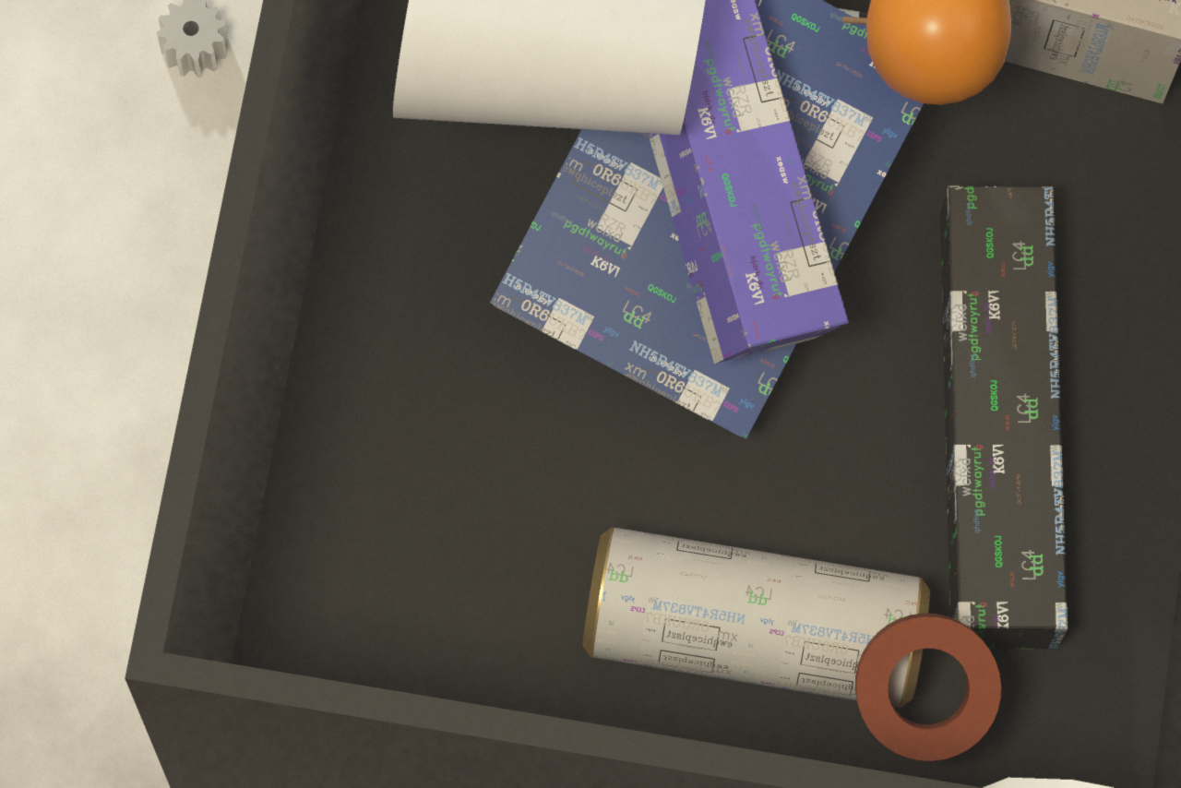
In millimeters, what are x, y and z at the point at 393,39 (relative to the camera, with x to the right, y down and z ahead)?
(-84, -152, 1740)

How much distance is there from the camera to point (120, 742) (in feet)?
5.419

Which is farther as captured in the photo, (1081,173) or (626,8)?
(1081,173)

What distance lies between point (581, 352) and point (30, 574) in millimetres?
245

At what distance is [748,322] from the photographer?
1587 mm

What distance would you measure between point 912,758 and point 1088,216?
0.810 ft

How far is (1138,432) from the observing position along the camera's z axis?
1694 millimetres

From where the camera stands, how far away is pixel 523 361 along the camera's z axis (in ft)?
5.573

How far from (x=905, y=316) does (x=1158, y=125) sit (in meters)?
0.140

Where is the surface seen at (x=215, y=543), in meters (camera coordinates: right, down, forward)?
(-0.142, 0.056, 1.539)

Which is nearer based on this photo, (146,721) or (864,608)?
(146,721)

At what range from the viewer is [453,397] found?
1.694 m

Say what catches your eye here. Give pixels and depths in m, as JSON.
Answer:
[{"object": "box", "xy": [1003, 415], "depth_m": 1.657}]

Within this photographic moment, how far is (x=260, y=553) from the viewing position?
1.673m

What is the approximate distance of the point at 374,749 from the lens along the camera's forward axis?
1.481 meters

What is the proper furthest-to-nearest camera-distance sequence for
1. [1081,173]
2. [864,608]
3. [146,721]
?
[1081,173], [864,608], [146,721]

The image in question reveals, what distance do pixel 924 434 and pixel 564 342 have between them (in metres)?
0.155

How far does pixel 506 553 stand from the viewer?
167.4 cm
